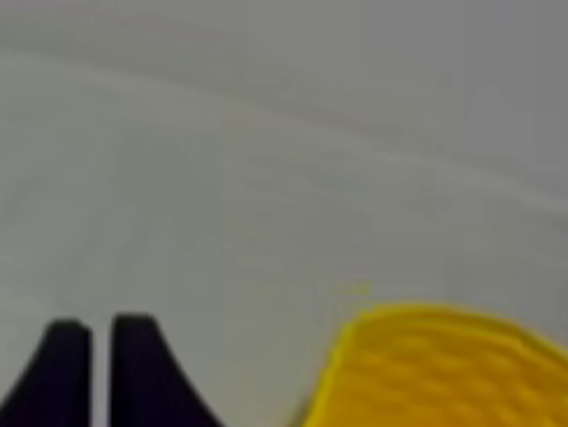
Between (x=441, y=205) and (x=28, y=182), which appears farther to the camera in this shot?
(x=441, y=205)

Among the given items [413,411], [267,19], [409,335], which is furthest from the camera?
[267,19]

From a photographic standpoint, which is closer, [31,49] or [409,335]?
[409,335]

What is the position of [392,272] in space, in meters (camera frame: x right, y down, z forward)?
(0.069, 0.038, 0.572)

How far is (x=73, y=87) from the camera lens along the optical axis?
60.9 centimetres

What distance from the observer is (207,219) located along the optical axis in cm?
56.2

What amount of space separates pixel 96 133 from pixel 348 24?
0.182m

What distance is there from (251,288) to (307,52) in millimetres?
171

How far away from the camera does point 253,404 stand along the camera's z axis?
19.15 inches

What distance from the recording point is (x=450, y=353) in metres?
0.450

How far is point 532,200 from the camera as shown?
644 mm

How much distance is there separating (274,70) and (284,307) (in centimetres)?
17.6

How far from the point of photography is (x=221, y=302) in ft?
1.720

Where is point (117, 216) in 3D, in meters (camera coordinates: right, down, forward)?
(-0.102, 0.002, 0.546)

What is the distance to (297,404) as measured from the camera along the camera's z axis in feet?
1.615

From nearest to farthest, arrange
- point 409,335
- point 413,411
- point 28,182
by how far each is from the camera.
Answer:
1. point 409,335
2. point 413,411
3. point 28,182

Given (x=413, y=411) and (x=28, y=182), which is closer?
(x=413, y=411)

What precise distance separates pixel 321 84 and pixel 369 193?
3.26 inches

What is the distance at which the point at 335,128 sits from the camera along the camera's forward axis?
0.641m

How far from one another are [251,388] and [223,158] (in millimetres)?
172

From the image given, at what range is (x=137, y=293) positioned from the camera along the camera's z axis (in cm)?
51.4

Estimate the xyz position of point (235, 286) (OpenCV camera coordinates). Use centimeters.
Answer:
(-2.9, 4.3, 53.4)

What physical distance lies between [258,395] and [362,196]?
0.572 ft
